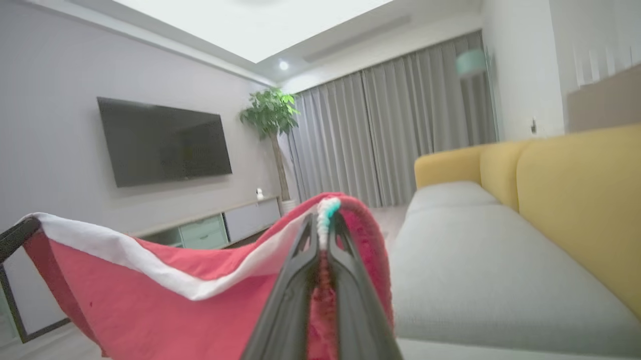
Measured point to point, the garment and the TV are 8.5 feet apart.
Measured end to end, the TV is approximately 3.9 feet.
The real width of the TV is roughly 2.4 feet.
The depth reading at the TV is 7.5 feet.
